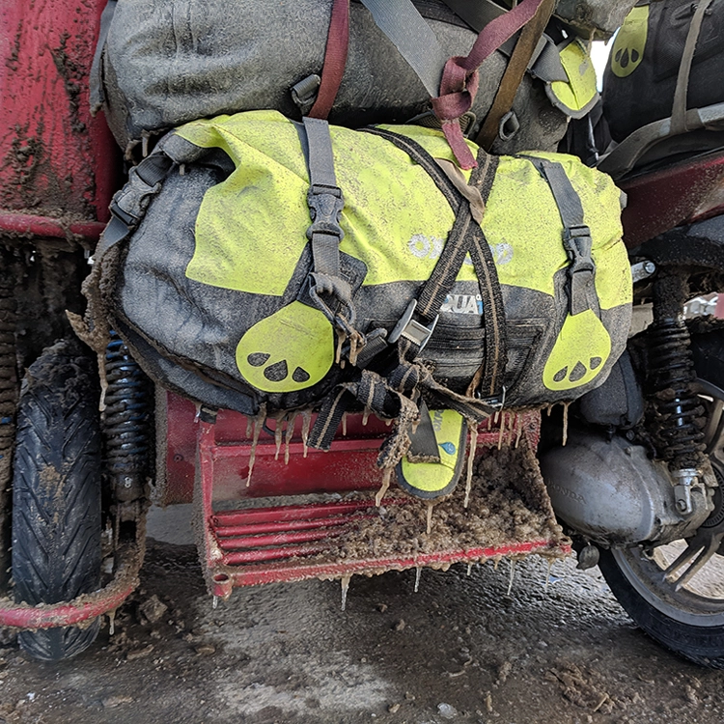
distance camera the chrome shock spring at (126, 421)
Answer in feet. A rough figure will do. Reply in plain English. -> Its depth is about 4 feet.
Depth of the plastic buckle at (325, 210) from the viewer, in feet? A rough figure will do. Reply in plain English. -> Somewhere near 3 feet.
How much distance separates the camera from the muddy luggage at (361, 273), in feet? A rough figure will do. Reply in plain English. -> The depth is 3 feet.
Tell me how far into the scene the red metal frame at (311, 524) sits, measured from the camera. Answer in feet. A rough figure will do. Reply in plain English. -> Its depth is about 4 feet.
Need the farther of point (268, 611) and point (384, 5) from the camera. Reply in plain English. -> Point (268, 611).
